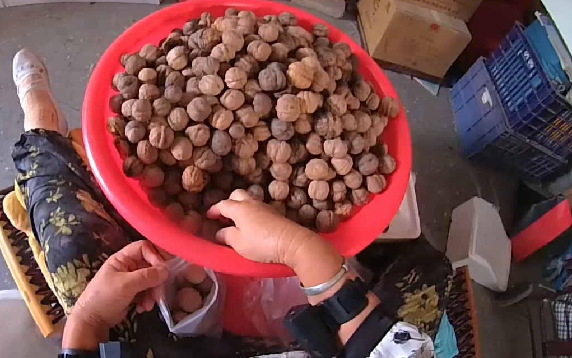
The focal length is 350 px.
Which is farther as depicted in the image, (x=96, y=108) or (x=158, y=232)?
(x=96, y=108)

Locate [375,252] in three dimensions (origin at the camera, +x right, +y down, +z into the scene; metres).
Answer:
(0.218, 0.165, 0.788)

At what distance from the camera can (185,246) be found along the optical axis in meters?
0.399

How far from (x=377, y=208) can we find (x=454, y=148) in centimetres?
95.5

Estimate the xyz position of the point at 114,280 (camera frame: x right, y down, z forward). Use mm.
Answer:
(-197, 118, 353)

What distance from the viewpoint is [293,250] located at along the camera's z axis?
0.374m

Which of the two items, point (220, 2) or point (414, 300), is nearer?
point (414, 300)

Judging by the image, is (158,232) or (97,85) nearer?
(158,232)

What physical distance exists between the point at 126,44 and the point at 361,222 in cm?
47.5

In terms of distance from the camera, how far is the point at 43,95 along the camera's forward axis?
59.8cm

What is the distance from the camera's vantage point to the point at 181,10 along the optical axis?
0.571m

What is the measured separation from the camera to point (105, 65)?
0.475 meters

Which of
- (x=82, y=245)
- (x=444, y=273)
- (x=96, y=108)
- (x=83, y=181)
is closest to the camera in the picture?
(x=82, y=245)

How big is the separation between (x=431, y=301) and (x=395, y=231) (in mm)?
175

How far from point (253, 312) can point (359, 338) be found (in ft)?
0.764

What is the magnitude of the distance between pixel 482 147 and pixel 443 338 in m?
0.824

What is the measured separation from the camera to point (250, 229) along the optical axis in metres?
0.395

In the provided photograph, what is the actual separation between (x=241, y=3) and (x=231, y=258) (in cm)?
49.9

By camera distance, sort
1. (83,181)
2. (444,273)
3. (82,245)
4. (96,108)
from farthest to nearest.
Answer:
(444,273) → (83,181) → (96,108) → (82,245)

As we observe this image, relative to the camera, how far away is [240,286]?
0.532 m

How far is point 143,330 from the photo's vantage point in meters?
0.398

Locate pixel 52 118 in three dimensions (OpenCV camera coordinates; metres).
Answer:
(-0.483, -0.142, 0.603)

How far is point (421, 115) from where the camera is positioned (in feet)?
4.370
